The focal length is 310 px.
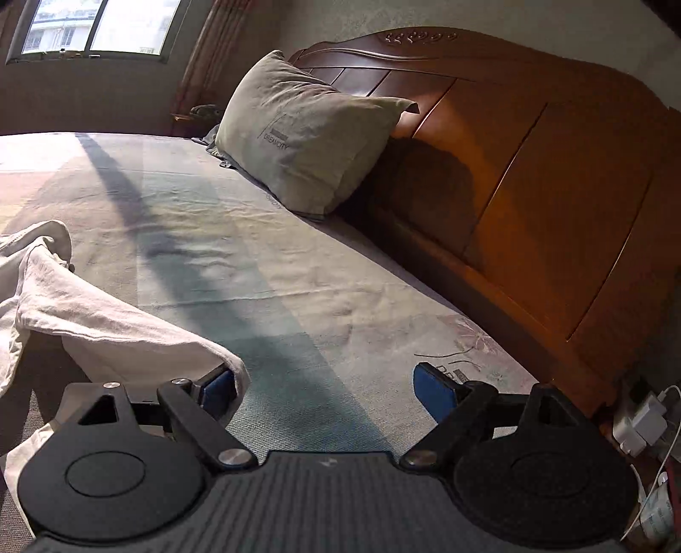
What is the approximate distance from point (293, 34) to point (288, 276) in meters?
1.901

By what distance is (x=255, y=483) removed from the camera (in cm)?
5.0

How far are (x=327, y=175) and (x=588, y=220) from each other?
528mm

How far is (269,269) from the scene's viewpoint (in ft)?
1.473

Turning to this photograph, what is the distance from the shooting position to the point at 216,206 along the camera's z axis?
583mm

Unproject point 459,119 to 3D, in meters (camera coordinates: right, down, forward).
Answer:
(0.289, -0.384, 0.586)

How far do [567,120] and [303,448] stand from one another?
67.3 cm

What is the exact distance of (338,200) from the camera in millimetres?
710

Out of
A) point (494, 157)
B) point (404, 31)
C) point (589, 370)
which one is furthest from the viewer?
point (404, 31)

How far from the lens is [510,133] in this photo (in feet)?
1.628

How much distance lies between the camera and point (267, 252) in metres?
0.496

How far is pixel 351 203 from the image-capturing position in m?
0.782

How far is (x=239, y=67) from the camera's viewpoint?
186.7 cm

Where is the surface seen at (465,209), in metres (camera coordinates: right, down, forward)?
(0.262, -0.159, 0.560)

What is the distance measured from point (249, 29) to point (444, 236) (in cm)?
229.9

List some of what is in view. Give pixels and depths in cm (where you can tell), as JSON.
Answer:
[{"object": "wooden headboard", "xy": [531, 169], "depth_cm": 45.8}, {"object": "pillow", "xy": [307, 136], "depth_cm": 65.1}, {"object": "sleeve", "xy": [127, 332]}]

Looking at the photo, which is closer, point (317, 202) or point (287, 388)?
point (287, 388)

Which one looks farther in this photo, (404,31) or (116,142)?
(116,142)
